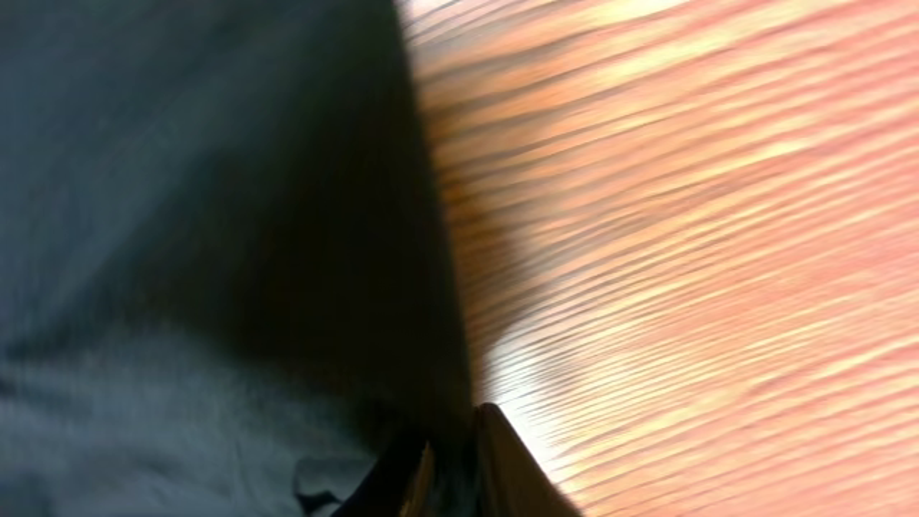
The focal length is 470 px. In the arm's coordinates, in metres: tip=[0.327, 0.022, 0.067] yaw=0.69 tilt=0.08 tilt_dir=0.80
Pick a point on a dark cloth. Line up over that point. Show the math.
Dark cloth: at (217, 244)
Going straight down, the gripper lands at: (440, 271)
Offset right in the image ≈ -0.074 m
Offset up in the image ≈ 0.011 m
Image right, in the arm's axes = (cos(yaw), sin(yaw)) = (cos(0.69), sin(0.69)) = (0.771, 0.637)
Image up, in the arm's axes = (-sin(yaw), cos(yaw)) = (-0.637, 0.771)
Move = offset right · image right + offset up · image up = -0.074 · (0.771, 0.637) + 0.011 · (-0.637, 0.771) = (-0.064, -0.039) m
New position = tip + move = (0.327, 0.022) + (-0.064, -0.039) = (0.263, -0.017) m
Length of the move = √((-0.064)² + (-0.039)²) = 0.075 m
Lined up before the move (within 0.02 m)? 0.075 ≥ 0.02, so no
